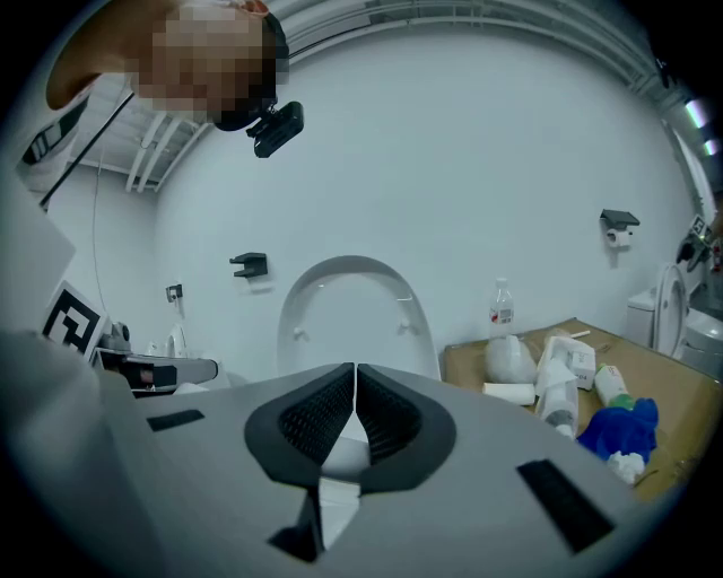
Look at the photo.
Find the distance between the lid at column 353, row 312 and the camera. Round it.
Roughly 39 cm.
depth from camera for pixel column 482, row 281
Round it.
50 cm from the camera.
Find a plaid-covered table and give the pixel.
I don't see any plaid-covered table in this image.
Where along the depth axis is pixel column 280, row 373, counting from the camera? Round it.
It's about 37 cm away.
